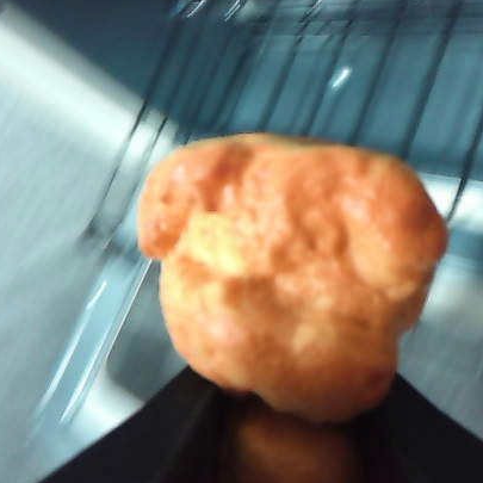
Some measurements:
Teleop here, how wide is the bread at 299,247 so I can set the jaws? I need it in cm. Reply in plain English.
The real-world width of the bread at 299,247 is close to 4.8 cm.
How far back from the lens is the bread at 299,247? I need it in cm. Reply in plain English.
The range from the camera to the bread at 299,247 is 8.0 cm.
